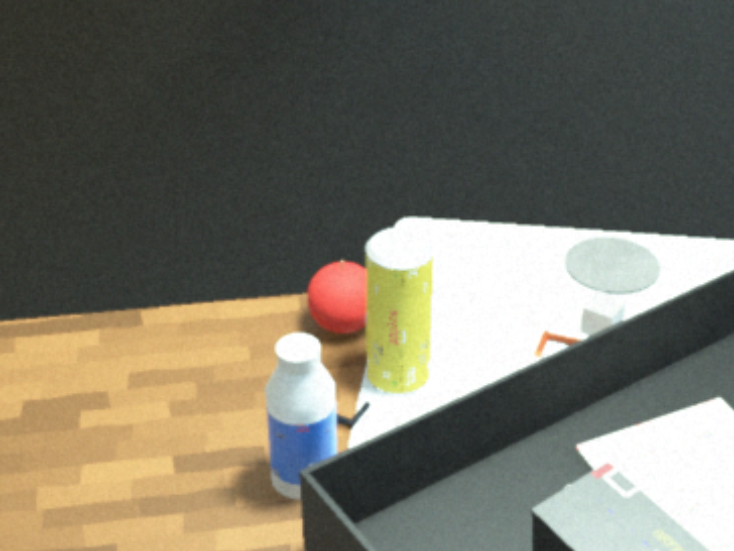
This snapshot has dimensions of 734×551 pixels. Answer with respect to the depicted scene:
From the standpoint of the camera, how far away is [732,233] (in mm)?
2309

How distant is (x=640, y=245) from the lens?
3.856 ft

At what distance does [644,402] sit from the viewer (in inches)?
39.19

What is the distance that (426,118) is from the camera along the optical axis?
2.677 metres

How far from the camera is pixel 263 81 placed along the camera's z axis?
2817mm

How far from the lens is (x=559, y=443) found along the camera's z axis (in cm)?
95.9

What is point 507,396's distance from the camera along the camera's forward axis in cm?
92.2

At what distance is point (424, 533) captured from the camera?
0.886 metres
